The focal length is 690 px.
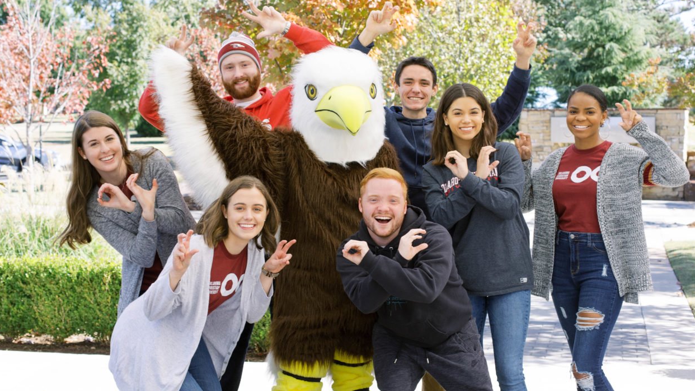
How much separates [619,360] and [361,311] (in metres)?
2.98

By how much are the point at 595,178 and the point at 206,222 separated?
1729mm

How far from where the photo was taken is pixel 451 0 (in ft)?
45.5

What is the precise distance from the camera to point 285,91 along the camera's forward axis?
353 centimetres

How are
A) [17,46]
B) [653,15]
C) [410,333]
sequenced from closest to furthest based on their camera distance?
1. [410,333]
2. [17,46]
3. [653,15]

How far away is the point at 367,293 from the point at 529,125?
1589 centimetres

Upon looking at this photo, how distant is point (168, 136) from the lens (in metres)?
3.03

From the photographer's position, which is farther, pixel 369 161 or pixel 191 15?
pixel 191 15

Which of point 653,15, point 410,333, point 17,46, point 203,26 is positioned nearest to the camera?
point 410,333

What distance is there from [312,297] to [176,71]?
3.70 feet

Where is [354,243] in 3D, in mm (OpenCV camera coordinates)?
(27, 184, 2629)

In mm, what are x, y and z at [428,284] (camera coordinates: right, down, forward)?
(315, 348, 2693)

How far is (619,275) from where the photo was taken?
3003mm

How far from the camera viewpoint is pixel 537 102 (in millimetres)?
27901

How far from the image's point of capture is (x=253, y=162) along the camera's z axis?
119 inches

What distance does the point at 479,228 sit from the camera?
307 cm

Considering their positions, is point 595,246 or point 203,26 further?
point 203,26

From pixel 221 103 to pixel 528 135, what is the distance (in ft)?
5.03

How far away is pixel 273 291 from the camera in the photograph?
3196 mm

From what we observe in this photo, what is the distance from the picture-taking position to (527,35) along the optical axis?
3.39m

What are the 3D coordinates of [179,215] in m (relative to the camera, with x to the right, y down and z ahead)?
(-0.75, 0.09, 3.11)

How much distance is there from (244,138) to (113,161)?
1.93 ft

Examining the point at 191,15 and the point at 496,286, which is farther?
the point at 191,15
